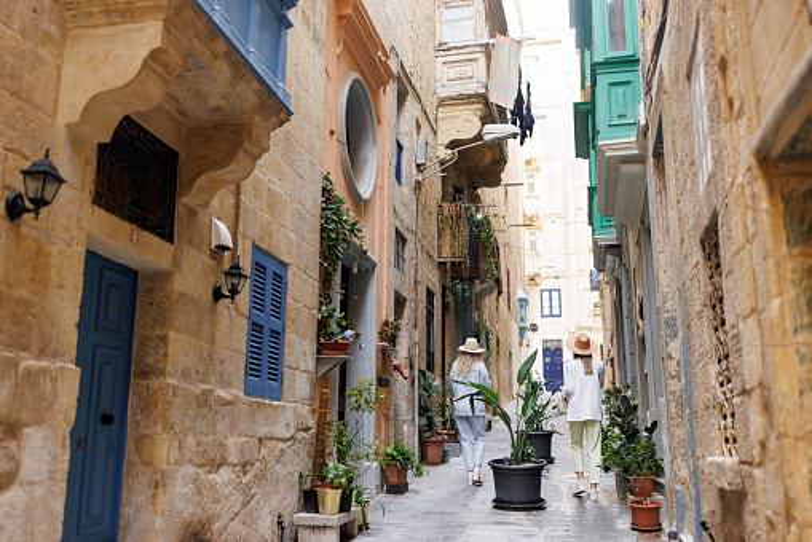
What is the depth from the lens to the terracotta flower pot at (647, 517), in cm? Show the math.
Opposite edges: (628, 504), (662, 504)
Physical size parallel to the image plane ~ 30.2 cm
Size in the image = 662 - 628 = 34 px
Focal length ~ 740 px
Depth = focal length * physical size / size in the image = 740 * 30.2 / 34 = 657.3 cm
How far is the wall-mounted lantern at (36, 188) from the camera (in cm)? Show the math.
Opposite edges: (56, 167), (7, 216)
Physical size parallel to the image plane ~ 33.3 cm
Size in the image = sqrt((56 - 7)**2 + (216 - 167)**2) = 69 px
Depth = focal length * physical size / size in the image = 740 * 33.3 / 69 = 357.1 cm
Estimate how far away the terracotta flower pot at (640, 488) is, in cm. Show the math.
Opposite edges: (630, 485), (654, 485)
Physical size parallel to the image plane ~ 23.1 cm
Size in the image = 654 - 630 = 24 px
Depth = focal length * physical size / size in the image = 740 * 23.1 / 24 = 712.2 cm
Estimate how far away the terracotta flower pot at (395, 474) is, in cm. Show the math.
Opposite edges: (383, 471), (408, 471)
Physical size parallel to the image plane ~ 31.8 cm
Size in the image = 408 - 383 = 25 px
Depth = focal length * physical size / size in the image = 740 * 31.8 / 25 = 941.3 cm
